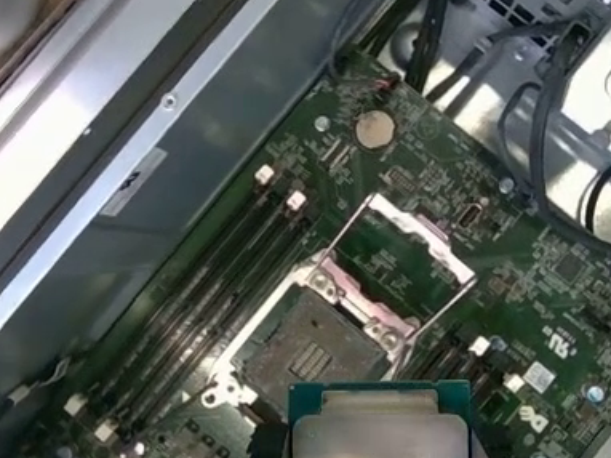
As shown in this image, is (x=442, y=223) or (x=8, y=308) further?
(x=442, y=223)

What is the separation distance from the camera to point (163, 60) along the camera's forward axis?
0.185 m

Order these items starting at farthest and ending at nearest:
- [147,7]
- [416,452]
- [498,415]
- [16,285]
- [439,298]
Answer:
1. [147,7]
2. [439,298]
3. [498,415]
4. [16,285]
5. [416,452]

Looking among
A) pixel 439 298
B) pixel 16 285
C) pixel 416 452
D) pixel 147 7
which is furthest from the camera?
pixel 147 7

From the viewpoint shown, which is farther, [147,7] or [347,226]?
[147,7]

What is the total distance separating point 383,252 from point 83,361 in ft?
0.535

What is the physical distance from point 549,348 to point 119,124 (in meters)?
0.240

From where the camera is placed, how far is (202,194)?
1.024 feet

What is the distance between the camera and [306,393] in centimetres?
16.0

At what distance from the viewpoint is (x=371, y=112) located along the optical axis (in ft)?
1.061

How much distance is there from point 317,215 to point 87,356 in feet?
0.456

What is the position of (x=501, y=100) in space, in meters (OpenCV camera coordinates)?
(0.107, -0.070, 0.338)

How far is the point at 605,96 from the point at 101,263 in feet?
0.692

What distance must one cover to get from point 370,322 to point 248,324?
0.062m

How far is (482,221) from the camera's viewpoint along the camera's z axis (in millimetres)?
323

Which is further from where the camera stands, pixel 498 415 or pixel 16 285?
pixel 498 415

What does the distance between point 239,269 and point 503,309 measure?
13.7 centimetres

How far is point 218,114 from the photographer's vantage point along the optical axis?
24.8 centimetres

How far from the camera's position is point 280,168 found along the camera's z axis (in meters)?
0.332

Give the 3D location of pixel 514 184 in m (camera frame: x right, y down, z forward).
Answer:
(0.108, -0.023, 0.322)

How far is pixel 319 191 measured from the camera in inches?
13.01

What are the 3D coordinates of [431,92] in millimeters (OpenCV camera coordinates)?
(68, -74, 340)

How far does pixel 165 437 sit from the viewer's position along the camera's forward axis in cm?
33.3
